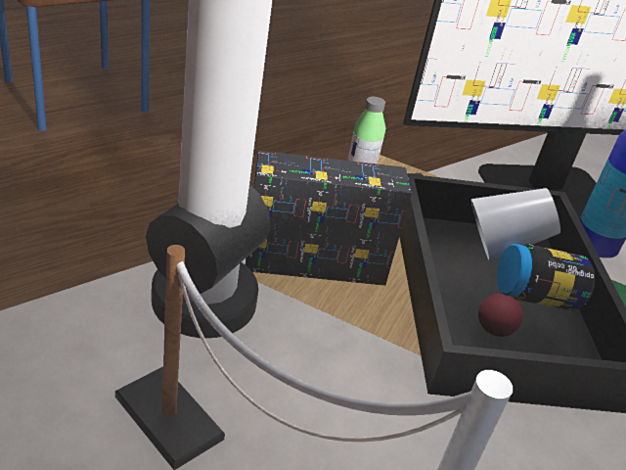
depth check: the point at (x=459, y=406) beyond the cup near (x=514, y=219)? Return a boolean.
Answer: false
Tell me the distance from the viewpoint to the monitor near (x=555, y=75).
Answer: Close to 113.1 centimeters.
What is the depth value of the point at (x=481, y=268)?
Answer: Roughly 108.2 centimeters from the viewpoint.
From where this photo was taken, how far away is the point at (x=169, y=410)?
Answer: The depth is 76.2 centimeters.
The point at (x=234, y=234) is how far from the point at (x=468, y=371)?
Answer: About 31.8 centimeters, straight-line.
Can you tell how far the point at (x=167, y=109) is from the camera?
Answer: Maybe 265.7 centimeters.
